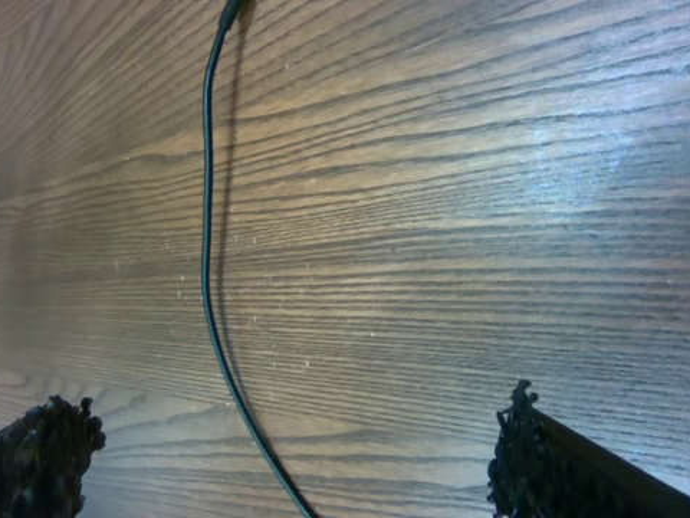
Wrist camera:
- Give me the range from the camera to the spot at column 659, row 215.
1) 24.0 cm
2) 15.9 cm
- 2
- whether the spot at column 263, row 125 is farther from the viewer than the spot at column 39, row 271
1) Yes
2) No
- 2
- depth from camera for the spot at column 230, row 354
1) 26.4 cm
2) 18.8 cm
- 1
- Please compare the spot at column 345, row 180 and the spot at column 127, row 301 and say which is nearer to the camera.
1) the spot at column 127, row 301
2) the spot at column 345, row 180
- 2
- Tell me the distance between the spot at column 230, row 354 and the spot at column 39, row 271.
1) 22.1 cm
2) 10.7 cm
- 1
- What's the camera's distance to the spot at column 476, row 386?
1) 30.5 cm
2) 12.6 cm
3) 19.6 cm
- 3
